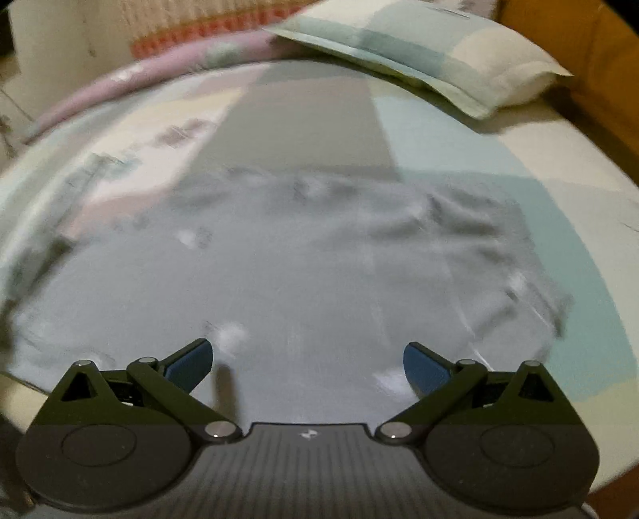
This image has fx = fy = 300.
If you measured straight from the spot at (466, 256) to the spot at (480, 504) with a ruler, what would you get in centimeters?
Approximately 17.5 cm.
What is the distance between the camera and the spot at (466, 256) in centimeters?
Approximately 18.1 cm.
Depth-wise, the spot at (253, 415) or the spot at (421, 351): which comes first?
Closer: the spot at (421, 351)
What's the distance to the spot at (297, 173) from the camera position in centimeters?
Approximately 26.8 cm.
